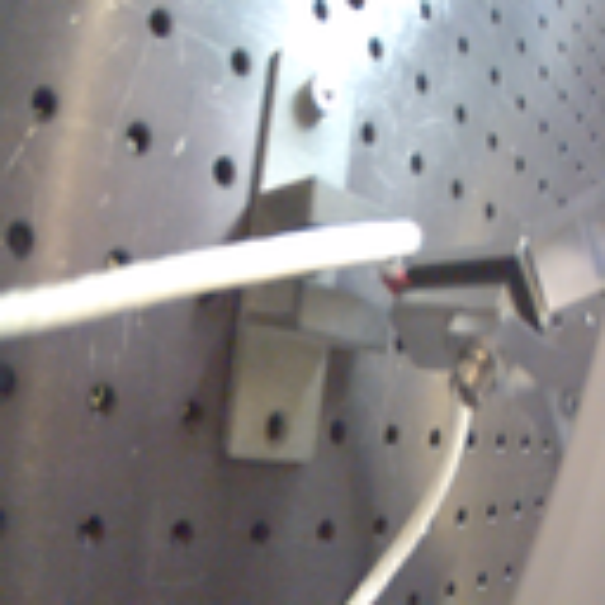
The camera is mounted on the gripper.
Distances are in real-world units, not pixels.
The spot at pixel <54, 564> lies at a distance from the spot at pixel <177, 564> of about 1.3 in.
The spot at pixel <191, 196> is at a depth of 4.9 in.
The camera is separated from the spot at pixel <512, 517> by 8.8 in.
